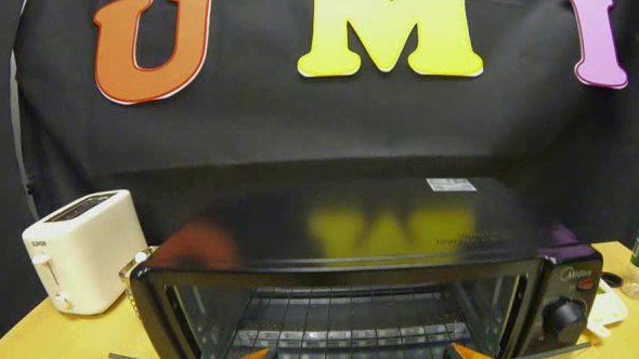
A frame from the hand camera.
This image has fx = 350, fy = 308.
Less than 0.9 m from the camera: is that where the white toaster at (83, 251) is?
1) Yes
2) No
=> 1
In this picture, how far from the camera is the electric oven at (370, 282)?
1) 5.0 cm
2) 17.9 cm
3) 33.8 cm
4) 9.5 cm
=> 2
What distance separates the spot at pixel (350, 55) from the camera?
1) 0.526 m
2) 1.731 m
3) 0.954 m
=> 1
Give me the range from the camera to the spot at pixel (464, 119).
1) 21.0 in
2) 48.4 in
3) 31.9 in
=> 1
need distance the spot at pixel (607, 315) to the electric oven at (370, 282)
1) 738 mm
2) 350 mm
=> 2
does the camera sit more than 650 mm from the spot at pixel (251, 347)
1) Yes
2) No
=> 2
